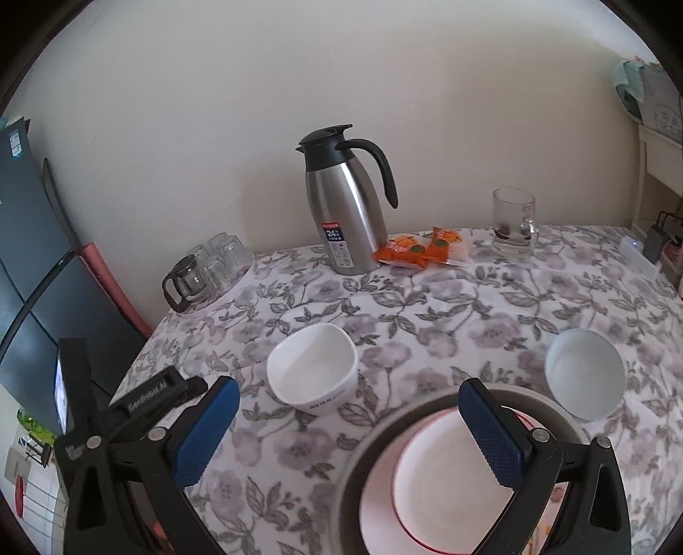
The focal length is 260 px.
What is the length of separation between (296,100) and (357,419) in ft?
1.97

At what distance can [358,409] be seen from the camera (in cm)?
30.1

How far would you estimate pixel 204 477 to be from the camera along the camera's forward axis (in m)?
0.27

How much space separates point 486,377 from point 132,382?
2.383ft

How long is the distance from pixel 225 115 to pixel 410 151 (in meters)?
0.45

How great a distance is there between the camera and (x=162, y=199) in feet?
2.21

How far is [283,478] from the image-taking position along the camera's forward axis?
254mm

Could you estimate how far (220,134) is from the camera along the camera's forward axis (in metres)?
0.51

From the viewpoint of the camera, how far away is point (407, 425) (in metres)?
0.22

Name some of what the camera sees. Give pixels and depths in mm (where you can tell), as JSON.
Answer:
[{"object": "white squarish bowl", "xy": [313, 370], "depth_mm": 357}, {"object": "steel thermos jug", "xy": [348, 214], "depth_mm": 433}, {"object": "glass mug", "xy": [513, 222]}, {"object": "floral tablecloth", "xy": [448, 308], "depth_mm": 375}]

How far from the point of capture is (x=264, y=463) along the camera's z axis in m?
0.27

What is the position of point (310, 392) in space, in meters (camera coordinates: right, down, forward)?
(-0.047, 0.122, 0.332)

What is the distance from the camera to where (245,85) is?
1.371 feet

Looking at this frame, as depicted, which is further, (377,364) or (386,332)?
(386,332)

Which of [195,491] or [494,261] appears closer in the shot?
[195,491]

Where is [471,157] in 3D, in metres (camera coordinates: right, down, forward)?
(0.258, -0.297, 0.438)

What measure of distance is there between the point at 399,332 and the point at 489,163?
404mm

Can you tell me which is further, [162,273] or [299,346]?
[162,273]
